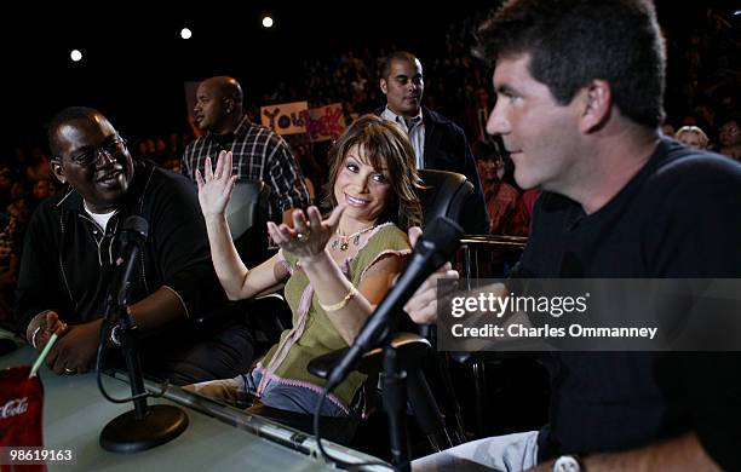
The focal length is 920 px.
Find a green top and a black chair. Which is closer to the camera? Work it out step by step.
Green top: at (317, 322), depth: about 199.1 cm
Black chair: at (253, 254), depth: about 259.2 cm
Depths: 199.1 < 259.2
Answer: green top
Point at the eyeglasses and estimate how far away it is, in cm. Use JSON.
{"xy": [96, 153], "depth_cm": 219.7}
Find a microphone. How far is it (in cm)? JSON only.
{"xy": [116, 312], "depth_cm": 164.6}
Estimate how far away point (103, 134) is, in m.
2.207
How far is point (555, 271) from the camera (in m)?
1.609
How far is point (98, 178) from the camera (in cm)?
221.7
